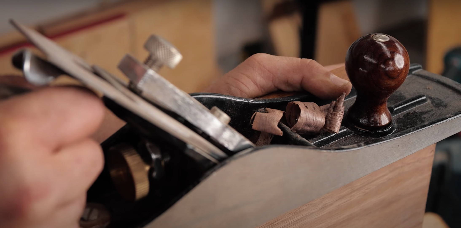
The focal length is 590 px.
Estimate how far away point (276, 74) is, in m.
0.449
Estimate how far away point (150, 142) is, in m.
0.342
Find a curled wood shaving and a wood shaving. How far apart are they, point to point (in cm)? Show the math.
Curled wood shaving: at (335, 115), depth ≈ 38.9 cm
Wood shaving: at (304, 117), depth ≈ 38.0 cm
Offset in the image plane ≈ 2.1 cm
Depth offset = 38.9 − 38.0 = 0.9 cm
Total distance = √(offset in the image plane² + depth offset²) = √(2.1² + 0.9²) = 2.3 cm
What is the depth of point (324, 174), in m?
0.355
